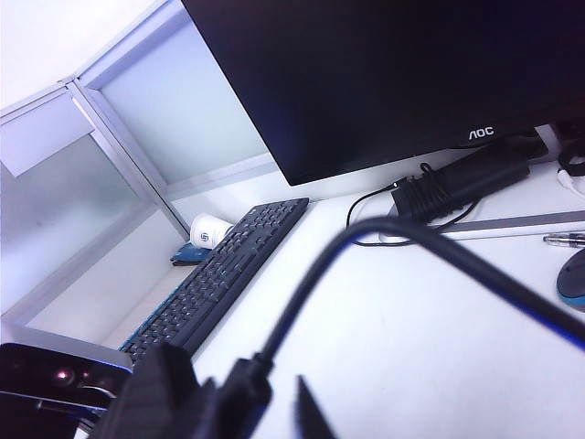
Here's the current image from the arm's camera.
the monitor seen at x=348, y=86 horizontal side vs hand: Right.
